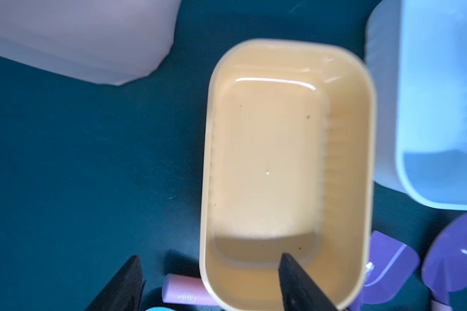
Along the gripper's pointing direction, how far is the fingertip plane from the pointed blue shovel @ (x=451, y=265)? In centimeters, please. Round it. 11 cm
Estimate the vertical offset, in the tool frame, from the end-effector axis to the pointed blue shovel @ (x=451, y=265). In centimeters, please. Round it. 18 cm down
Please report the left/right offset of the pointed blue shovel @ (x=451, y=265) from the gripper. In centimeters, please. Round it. 31 cm right
